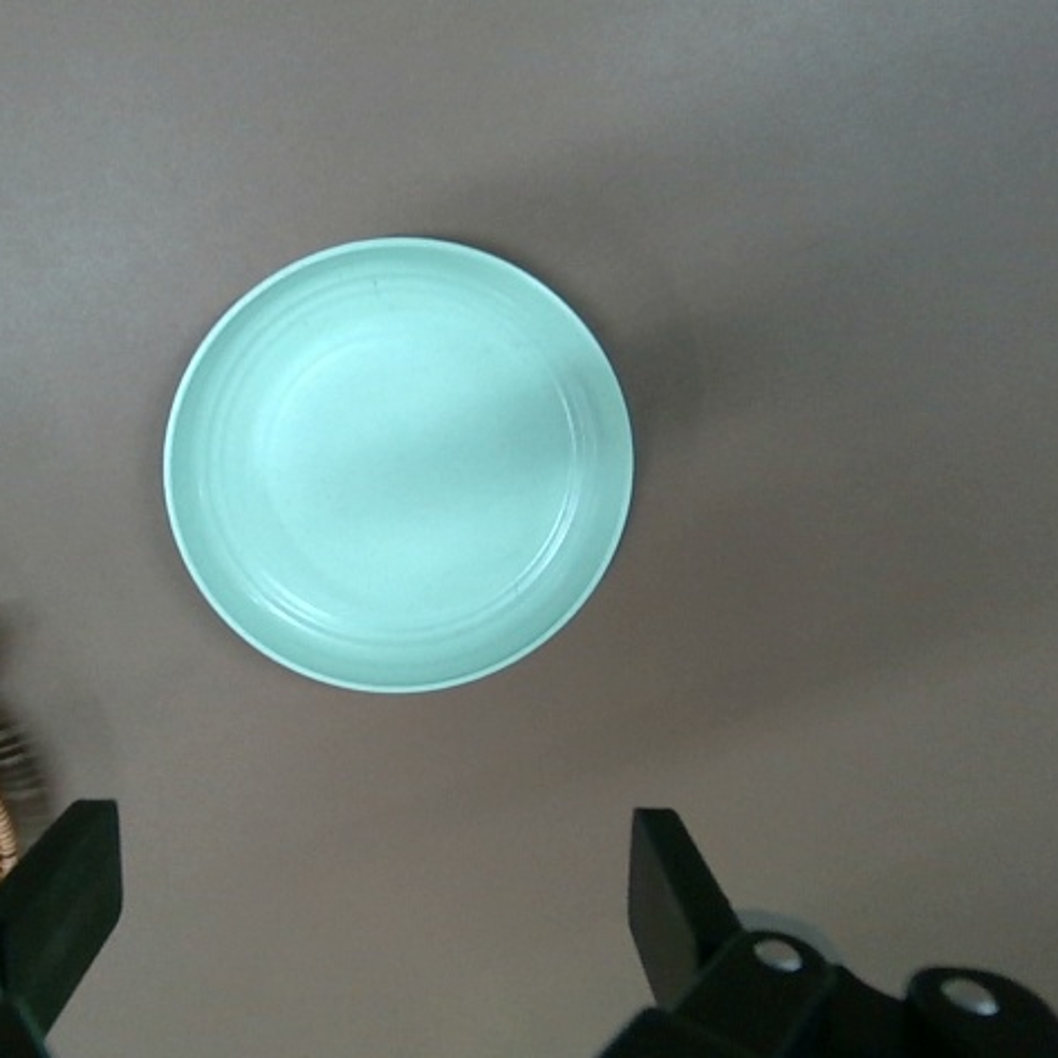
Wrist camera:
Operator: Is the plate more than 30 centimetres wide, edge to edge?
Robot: No.
